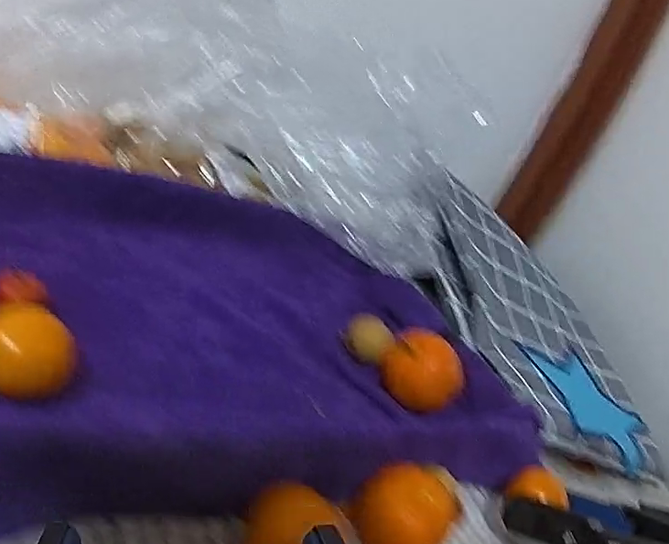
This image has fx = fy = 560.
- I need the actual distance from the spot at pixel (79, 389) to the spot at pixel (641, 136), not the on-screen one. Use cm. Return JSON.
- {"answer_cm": 72.9}
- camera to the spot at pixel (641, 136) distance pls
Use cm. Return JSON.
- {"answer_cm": 65.5}
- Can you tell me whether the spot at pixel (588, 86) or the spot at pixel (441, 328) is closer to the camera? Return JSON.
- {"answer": "spot at pixel (441, 328)"}
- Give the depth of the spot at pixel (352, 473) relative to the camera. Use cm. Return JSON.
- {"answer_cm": 20.2}
